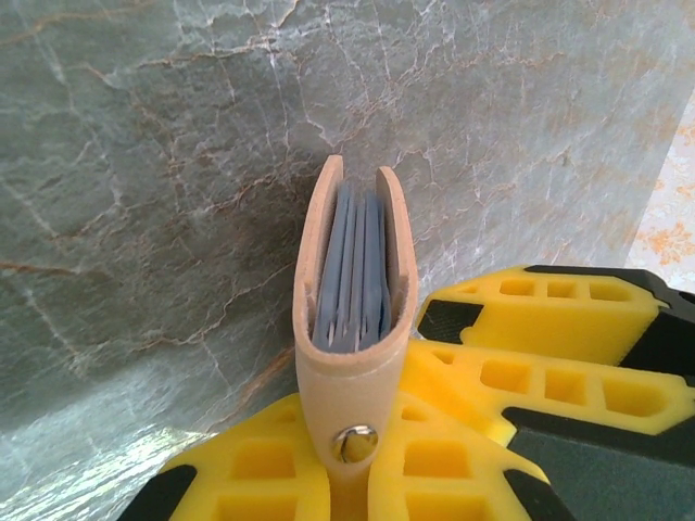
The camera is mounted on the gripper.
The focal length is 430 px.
The estimated depth of the surface at (57, 156) from the camera is 2.8 inches.
Taking depth into account, the surface at (77, 21) and the surface at (363, 208) are 2.5 inches apart.
distance from the surface at (57, 156) to the surface at (363, 488) is roughly 2.9 inches
Subtracting the depth of the surface at (363, 488) from that of the surface at (43, 382) gives 0.9 inches.
In the real scene, the surface at (198, 193) and the surface at (484, 170) are separated by 5.2 inches, point to point.
When the surface at (77, 21) and the surface at (484, 170) are compared by camera distance, the farther is the surface at (484, 170).
The camera's distance to the surface at (363, 208) comes out to 3.9 inches.
